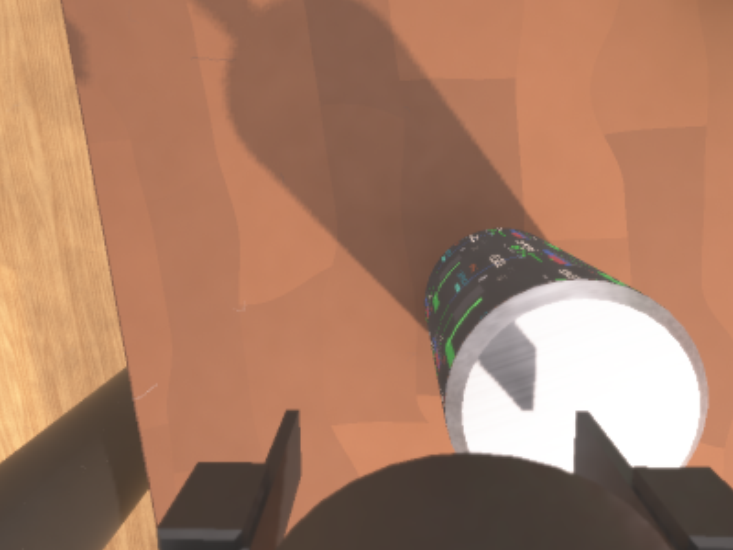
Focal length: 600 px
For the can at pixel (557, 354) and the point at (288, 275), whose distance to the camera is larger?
point at (288, 275)

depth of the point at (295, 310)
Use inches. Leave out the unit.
10.9

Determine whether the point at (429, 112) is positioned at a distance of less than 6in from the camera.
no

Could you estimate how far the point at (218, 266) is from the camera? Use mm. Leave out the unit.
273

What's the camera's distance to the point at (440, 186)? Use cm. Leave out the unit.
26.2

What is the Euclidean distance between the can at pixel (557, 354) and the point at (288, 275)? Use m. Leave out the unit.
0.151

